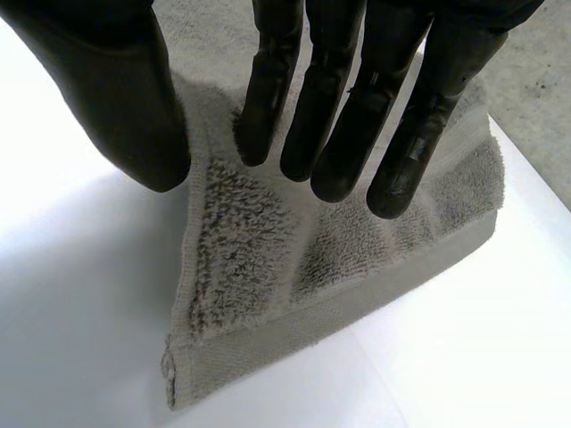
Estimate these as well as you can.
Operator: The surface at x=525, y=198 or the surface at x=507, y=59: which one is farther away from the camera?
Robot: surface at x=507, y=59
